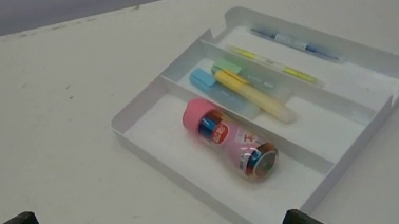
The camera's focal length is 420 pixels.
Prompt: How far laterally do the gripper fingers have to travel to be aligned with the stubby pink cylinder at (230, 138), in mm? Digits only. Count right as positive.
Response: +73

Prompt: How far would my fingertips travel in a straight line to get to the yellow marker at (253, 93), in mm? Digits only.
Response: 396

